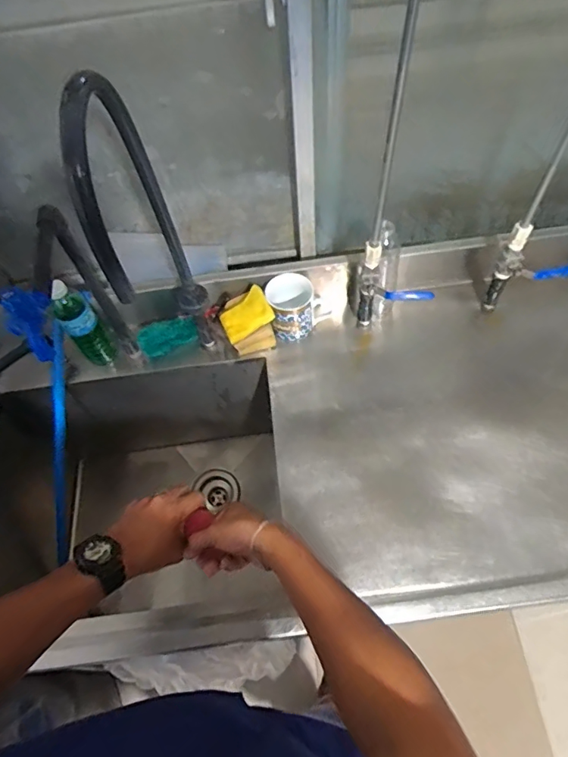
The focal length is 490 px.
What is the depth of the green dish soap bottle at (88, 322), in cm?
85.9
